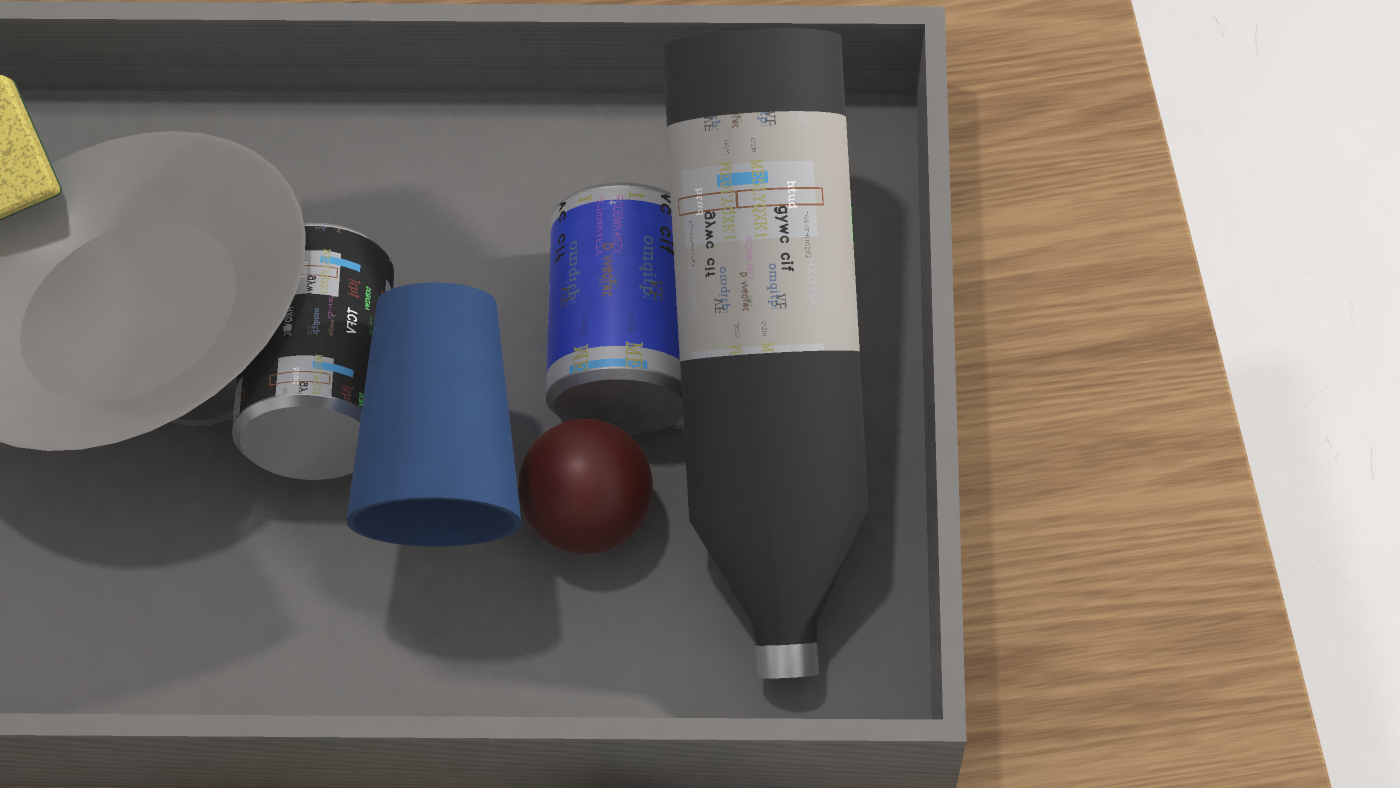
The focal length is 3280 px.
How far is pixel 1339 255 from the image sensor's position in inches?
99.46

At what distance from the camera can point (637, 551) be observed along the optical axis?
5.389 ft

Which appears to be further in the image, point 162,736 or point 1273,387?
point 1273,387

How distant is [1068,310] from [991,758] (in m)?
0.249

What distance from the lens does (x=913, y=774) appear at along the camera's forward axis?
1.567 metres

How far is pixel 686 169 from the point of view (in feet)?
5.191

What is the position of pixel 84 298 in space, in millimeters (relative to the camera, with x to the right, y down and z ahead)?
(-310, -48, 1651)

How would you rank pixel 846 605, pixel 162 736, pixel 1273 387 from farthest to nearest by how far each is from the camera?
pixel 1273 387
pixel 846 605
pixel 162 736

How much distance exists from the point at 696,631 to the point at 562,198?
0.254m

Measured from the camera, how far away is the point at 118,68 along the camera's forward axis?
173.6 centimetres

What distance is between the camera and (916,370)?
1.685 meters

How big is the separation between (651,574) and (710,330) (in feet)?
0.460

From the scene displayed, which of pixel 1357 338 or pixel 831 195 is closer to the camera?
pixel 831 195

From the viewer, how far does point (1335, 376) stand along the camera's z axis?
248.2 centimetres

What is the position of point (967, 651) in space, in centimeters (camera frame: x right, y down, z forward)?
(13.2, 12.7, 162.3)

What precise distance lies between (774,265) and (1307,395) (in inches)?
39.68

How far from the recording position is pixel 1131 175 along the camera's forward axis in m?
1.738
